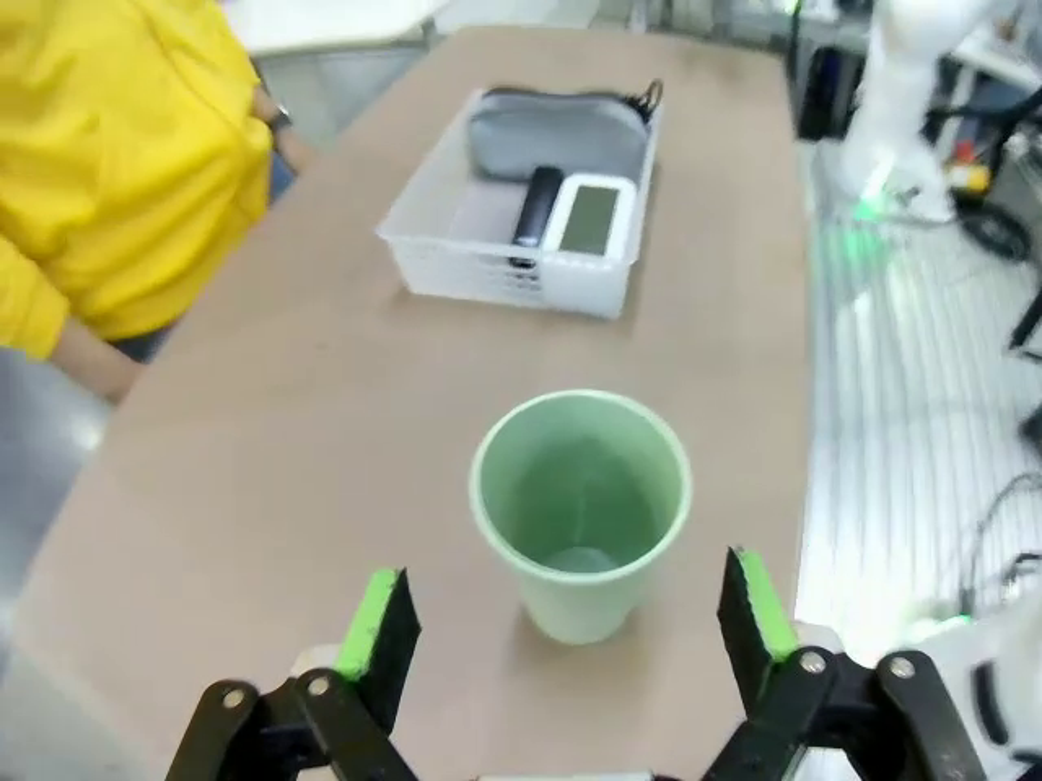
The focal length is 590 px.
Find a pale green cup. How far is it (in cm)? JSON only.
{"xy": [578, 506], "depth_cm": 33.0}
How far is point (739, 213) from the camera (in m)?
0.578
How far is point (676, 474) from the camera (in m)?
0.237
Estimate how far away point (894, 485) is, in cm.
52.4
